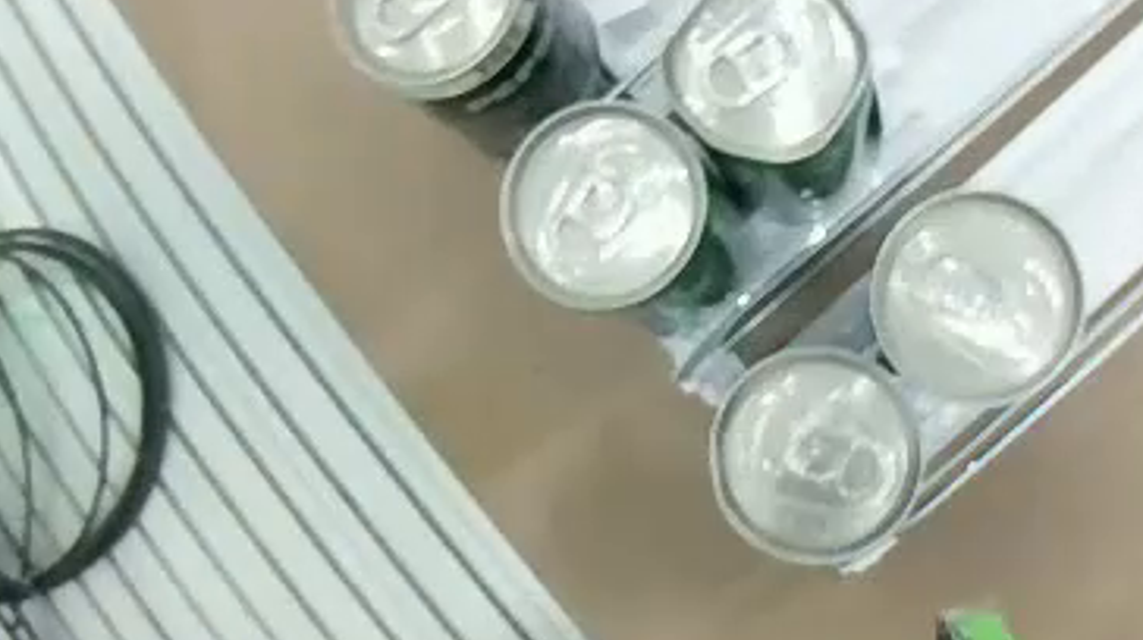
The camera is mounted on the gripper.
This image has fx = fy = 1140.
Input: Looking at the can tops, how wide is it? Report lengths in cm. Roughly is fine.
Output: about 5cm
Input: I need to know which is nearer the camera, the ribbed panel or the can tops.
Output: the can tops
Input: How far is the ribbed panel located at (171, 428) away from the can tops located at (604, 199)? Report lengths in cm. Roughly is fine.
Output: about 43cm
